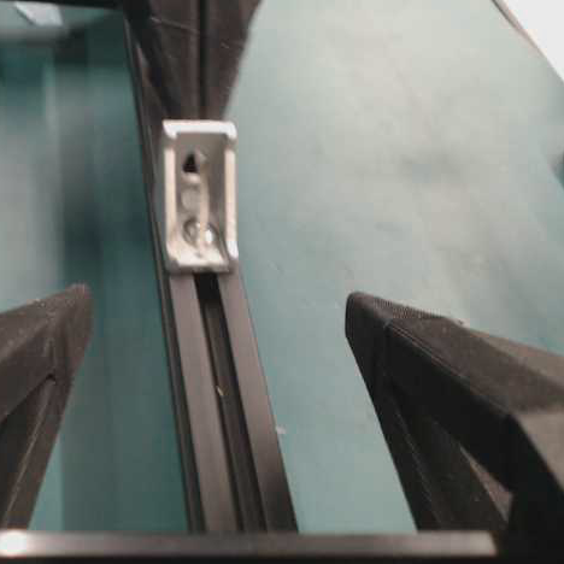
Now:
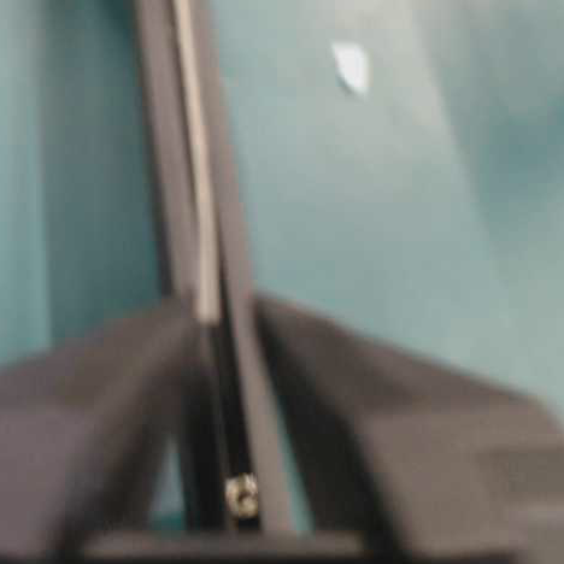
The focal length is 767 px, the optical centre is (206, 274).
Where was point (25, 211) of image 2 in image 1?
out of view
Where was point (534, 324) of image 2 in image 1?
out of view
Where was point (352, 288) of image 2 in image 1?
out of view
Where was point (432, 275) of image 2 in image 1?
out of view
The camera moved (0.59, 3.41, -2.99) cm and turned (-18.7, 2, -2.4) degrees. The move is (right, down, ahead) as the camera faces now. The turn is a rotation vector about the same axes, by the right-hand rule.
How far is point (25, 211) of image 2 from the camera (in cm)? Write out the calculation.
Same point in image 1: out of view, so can't triangulate
Depth: about 21.5 cm
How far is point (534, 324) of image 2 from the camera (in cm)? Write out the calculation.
Same point in image 1: out of view, so can't triangulate
Depth: about 23.6 cm
